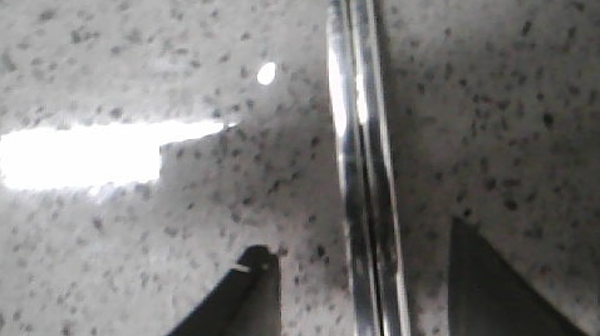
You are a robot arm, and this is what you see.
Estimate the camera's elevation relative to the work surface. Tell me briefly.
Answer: The camera is 13.4 centimeters above the work surface.
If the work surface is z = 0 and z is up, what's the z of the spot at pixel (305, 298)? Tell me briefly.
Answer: The spot at pixel (305, 298) is 0.0 centimeters above the work surface.
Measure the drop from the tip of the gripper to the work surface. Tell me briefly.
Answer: The fingertips are 2.6 centimeters off the work surface.
